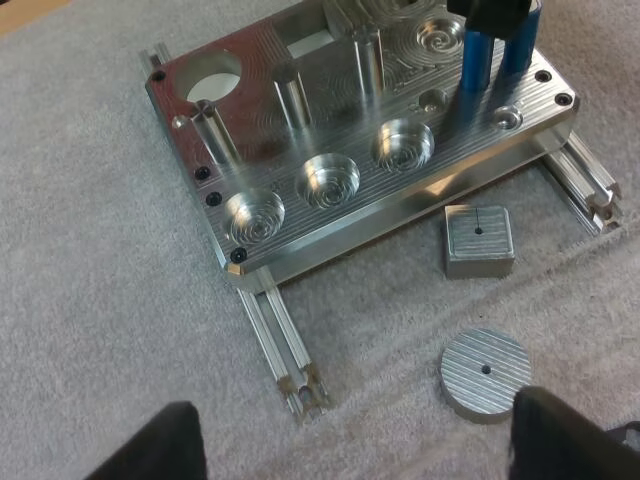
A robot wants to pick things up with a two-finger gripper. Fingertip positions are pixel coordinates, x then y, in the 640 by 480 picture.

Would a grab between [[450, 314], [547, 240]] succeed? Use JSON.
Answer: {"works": false, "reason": "slips"}

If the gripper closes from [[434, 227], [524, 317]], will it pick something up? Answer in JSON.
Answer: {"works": false, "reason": "slips"}

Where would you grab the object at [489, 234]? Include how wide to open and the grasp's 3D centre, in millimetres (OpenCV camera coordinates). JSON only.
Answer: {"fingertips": [[424, 252], [526, 242]], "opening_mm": 66, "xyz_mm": [93, -2, 399]}

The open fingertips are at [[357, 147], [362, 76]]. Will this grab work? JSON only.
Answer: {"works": false, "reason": "misses"}

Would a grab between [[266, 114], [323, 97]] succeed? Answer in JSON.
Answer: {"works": true}

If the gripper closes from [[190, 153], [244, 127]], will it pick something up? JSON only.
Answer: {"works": true}

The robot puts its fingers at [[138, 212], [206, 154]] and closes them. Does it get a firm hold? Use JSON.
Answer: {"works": false, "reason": "finger_hits_object"}

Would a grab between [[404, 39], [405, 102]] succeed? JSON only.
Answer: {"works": false, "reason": "slips"}

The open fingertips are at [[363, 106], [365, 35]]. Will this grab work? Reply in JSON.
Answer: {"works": true}

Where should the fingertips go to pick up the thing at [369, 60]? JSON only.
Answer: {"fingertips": [[330, 68], [409, 71]]}

